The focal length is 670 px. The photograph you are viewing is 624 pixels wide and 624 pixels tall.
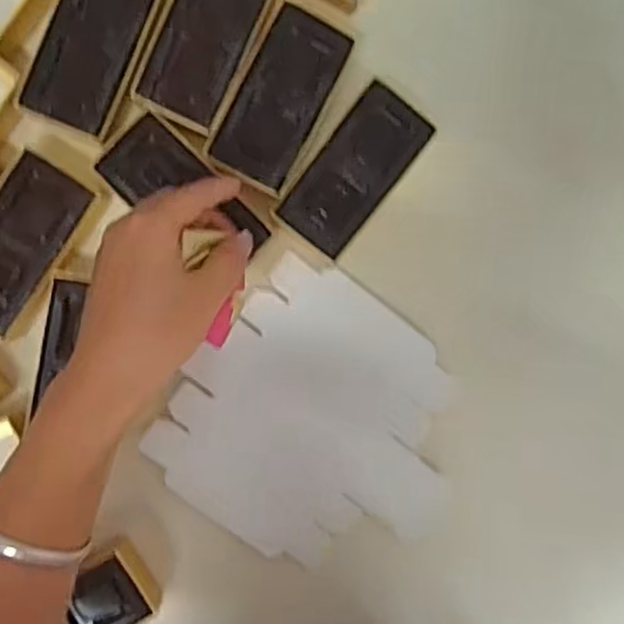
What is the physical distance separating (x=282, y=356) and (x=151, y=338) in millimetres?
163

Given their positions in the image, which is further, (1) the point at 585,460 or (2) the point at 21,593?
(1) the point at 585,460

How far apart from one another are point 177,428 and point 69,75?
0.238m

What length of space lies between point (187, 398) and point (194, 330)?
0.480ft

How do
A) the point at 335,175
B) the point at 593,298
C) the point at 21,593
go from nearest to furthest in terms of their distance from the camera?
1. the point at 21,593
2. the point at 335,175
3. the point at 593,298

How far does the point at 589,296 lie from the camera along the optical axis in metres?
0.494

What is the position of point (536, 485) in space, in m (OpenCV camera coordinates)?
(0.174, 0.135, 0.509)

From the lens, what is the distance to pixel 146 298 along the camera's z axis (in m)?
0.325

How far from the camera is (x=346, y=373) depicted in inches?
18.78

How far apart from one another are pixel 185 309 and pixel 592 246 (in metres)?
0.313

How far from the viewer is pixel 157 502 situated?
478 mm

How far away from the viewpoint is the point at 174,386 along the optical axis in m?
0.470

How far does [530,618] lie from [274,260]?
34.1 cm

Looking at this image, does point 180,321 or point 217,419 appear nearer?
point 180,321

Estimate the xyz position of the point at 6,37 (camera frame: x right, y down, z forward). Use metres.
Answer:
(-0.188, -0.169, 0.439)

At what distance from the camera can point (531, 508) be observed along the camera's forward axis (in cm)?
51.0

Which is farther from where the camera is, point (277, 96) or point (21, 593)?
point (277, 96)

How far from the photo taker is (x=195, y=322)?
13.31 inches

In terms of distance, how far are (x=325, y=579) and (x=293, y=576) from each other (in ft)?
0.077

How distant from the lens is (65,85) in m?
0.444

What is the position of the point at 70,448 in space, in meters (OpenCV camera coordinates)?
(-0.111, 0.063, 0.314)

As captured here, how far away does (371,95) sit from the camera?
17.61 inches

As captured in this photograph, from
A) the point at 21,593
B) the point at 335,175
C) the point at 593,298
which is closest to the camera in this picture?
the point at 21,593
